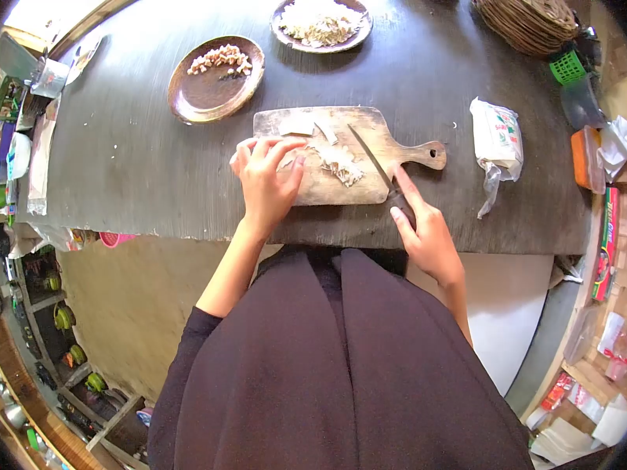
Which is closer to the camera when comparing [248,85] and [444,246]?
[444,246]

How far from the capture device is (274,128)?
0.357 m

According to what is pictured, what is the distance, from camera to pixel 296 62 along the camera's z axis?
35.5 centimetres

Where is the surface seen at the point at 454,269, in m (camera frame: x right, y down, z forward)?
(0.180, 0.045, 0.271)

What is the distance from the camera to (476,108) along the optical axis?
0.327 metres

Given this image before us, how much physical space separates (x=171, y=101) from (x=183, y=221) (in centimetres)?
23.5

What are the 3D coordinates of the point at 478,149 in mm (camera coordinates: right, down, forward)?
(302, -155, 348)

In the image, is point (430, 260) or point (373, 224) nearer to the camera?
point (430, 260)

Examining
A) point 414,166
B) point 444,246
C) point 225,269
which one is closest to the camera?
point 444,246

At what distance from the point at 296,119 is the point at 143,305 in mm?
1755

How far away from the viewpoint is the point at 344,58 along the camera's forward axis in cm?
35.2

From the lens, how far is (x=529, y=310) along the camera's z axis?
21.98 inches

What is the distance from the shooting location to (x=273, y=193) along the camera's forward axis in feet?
1.016

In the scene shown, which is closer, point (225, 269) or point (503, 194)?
point (225, 269)

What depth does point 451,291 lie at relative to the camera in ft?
0.891

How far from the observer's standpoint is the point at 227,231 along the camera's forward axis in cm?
40.3

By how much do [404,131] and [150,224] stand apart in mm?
505

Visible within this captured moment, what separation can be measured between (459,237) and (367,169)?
0.213m

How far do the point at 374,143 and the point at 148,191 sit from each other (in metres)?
0.430

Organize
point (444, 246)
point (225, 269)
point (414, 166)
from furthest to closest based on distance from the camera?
point (414, 166) > point (225, 269) > point (444, 246)

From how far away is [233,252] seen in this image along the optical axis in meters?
0.331

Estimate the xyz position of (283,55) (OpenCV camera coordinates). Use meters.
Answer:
(-0.055, -0.328, 0.353)

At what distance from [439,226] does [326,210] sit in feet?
0.598
